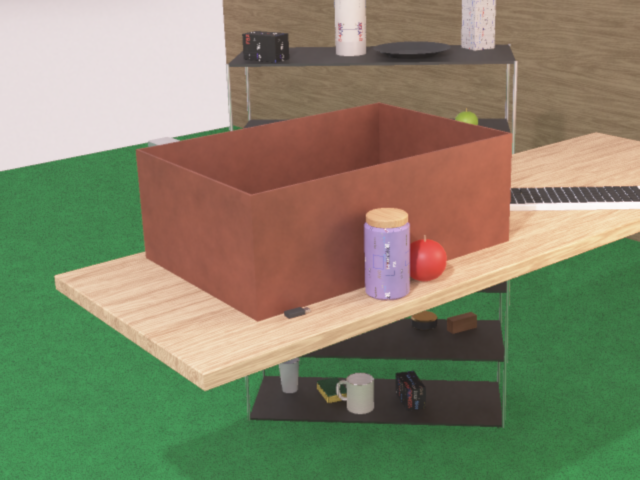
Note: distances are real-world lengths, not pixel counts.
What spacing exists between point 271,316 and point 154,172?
1.249 ft

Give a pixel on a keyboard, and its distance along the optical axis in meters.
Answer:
(575,198), 2.217 meters

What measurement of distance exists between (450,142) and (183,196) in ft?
1.963

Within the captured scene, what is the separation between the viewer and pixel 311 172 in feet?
7.167

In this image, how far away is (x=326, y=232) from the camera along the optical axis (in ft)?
5.684

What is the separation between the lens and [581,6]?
180.10 inches

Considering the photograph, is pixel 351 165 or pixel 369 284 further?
pixel 351 165

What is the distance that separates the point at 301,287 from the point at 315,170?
515 mm

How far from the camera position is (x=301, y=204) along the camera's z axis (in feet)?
5.526

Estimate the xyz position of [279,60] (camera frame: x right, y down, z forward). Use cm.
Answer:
(-11.3, -50.3, 284.0)

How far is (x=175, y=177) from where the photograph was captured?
1.815 m

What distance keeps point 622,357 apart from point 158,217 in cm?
216.8

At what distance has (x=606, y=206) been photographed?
86.11 inches

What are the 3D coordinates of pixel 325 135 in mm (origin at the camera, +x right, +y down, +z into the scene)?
(12, -225, 2182)

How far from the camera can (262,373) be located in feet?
11.374

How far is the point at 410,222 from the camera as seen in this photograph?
6.058 feet

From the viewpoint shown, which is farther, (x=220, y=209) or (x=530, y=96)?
(x=530, y=96)
